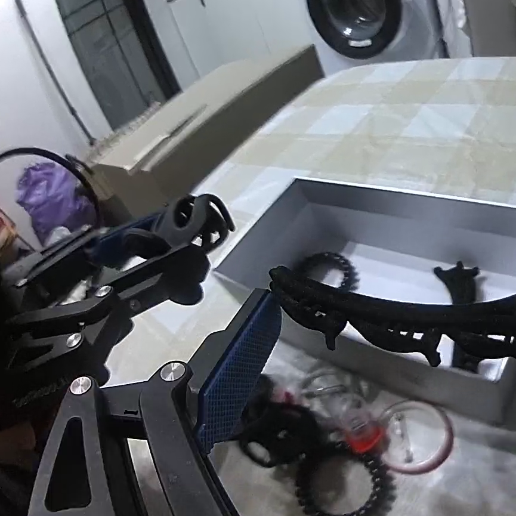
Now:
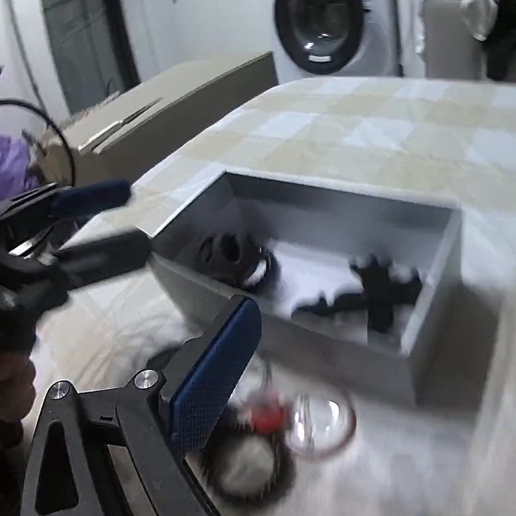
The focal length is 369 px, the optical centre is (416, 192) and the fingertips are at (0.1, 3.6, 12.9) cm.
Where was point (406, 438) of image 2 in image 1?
[503, 451]
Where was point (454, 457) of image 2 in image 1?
out of view
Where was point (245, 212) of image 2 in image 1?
[319, 219]
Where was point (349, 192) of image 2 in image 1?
[428, 196]
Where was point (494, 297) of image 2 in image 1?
out of view
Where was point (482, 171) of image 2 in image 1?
out of view
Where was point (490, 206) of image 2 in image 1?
out of view
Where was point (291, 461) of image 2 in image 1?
[390, 478]
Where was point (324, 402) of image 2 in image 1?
[420, 419]
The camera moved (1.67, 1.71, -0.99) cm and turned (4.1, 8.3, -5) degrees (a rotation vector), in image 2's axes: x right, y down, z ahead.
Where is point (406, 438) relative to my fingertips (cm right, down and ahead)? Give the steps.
In image 1: (503, 451)
Lens distortion: too large to triangulate
Depth ≈ 15.6 cm
Right of the camera ≈ -0.5 cm
Down from the camera ≈ 12.5 cm
Offset = (right, down, depth) - fingertips = (-0.5, 12.5, 15.6) - (0.1, 3.6, 12.9) = (-0.6, 8.9, 2.7) cm
If I closed now, would that point be between the fingertips? no
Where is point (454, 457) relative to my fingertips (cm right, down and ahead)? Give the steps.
In image 1: out of view, so can't triangulate
Depth ≈ 14.6 cm
Right of the camera ≈ 1.8 cm
Down from the camera ≈ 13.0 cm
Offset = (right, down, depth) - fingertips = (1.8, 13.0, 14.6) - (0.1, 3.6, 12.9) = (1.7, 9.4, 1.7) cm
If I closed now, would that point be between the fingertips? no
